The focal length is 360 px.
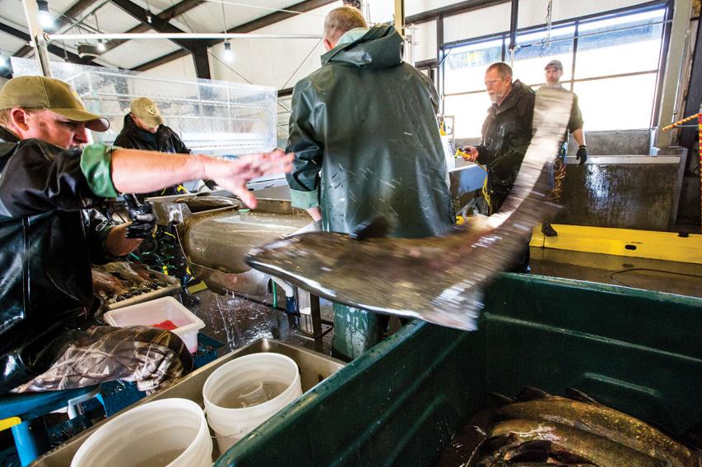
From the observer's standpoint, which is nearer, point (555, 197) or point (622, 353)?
point (622, 353)

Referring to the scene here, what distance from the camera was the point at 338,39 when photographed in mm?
1986

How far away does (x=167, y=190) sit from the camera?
3948mm

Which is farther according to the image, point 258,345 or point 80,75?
point 80,75

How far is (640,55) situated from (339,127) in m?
8.81

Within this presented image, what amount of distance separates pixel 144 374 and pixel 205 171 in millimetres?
899

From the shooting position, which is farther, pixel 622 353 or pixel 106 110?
pixel 106 110

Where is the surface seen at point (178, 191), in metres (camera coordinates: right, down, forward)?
(-1.87, -0.44, 4.03)

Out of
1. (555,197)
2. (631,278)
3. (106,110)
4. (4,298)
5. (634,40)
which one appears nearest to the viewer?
(4,298)

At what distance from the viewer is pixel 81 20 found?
11826 mm

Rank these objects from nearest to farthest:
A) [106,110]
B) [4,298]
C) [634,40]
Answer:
[4,298] → [106,110] → [634,40]

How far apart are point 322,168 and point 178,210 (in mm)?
1648

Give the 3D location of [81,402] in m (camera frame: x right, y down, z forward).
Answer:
(-1.12, 0.71, 1.54)

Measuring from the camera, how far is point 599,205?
4.92m

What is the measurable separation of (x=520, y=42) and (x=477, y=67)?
46.5 inches

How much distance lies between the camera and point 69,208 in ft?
3.85

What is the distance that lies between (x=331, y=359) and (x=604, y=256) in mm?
4167

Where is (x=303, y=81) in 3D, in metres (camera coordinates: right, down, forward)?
(-0.24, -0.77, 1.89)

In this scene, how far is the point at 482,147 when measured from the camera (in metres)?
3.52

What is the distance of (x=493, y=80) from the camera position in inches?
131

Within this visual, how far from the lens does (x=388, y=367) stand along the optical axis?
911 millimetres

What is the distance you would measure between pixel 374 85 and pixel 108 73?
530 cm

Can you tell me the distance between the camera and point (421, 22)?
9700 millimetres
